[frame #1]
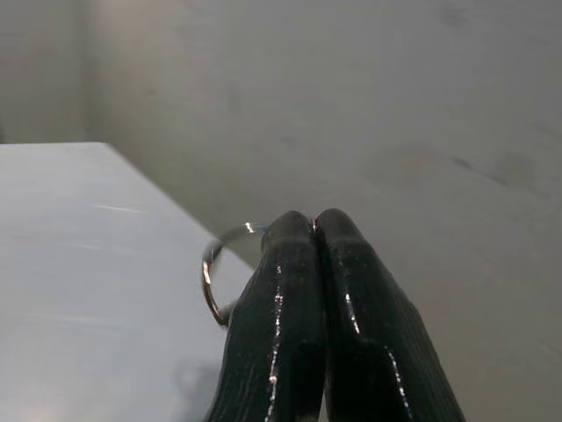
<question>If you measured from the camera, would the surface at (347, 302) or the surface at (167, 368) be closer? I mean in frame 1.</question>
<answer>the surface at (347, 302)</answer>
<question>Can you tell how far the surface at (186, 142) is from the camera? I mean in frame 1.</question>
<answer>0.833 metres</answer>
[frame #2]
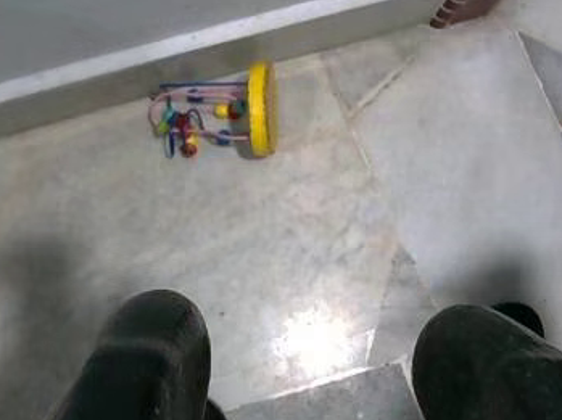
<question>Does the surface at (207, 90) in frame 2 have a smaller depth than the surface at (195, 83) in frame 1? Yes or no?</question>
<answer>yes</answer>
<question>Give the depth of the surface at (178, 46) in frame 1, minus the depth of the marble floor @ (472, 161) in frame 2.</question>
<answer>0.131 metres</answer>
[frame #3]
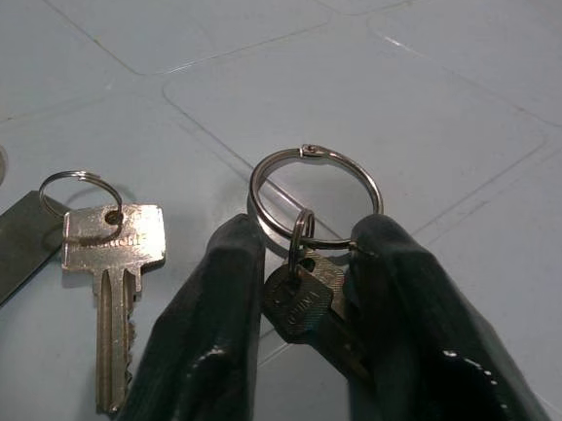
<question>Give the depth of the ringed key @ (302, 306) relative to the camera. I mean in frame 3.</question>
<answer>0.096 metres</answer>
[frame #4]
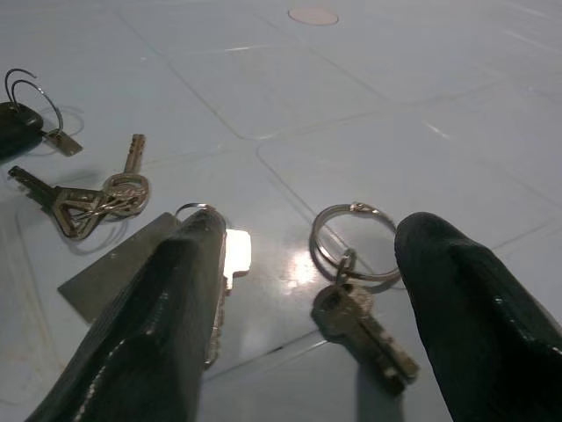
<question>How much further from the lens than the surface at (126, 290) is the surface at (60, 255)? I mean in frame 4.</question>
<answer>0.063 metres</answer>
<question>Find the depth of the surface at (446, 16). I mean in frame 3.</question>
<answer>0.211 metres</answer>
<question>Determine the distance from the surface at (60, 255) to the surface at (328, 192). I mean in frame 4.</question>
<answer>0.109 metres</answer>
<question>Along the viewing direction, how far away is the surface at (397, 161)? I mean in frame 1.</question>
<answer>0.376 metres</answer>
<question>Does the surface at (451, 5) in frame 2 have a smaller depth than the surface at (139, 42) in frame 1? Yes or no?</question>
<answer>yes</answer>
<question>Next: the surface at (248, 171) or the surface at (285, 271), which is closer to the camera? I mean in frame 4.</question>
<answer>the surface at (285, 271)</answer>
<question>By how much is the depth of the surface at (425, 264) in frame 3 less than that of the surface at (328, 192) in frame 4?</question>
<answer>0.087 metres</answer>
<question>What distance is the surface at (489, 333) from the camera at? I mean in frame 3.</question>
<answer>0.065 metres</answer>
